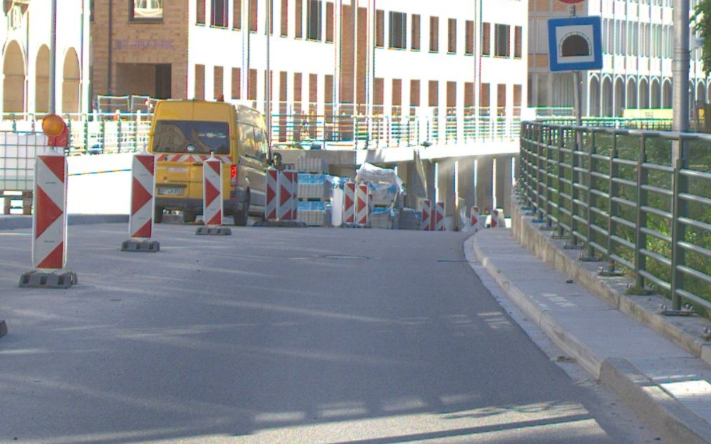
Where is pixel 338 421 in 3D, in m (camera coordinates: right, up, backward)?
(-0.08, -1.01, -12.39)

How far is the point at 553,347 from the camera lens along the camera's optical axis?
1682cm

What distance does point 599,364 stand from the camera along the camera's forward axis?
15317 millimetres

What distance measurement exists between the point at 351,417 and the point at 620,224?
11270 millimetres

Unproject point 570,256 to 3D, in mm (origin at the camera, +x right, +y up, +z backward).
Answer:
(2289, -363, -25833)

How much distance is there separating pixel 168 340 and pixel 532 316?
402 centimetres

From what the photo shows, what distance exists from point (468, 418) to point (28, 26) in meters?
67.9

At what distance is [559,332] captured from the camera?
18190mm

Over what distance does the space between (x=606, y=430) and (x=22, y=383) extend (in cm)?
341

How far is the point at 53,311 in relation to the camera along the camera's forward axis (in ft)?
61.2

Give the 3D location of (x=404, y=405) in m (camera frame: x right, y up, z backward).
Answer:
(0.27, -0.99, -13.21)

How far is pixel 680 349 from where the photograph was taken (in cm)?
1538

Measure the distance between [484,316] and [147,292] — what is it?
313 centimetres

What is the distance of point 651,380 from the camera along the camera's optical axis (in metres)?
13.5

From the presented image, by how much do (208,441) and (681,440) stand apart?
229 centimetres

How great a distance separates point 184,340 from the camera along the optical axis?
1651 centimetres

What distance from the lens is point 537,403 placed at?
13.4 m

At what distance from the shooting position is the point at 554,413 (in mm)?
12964
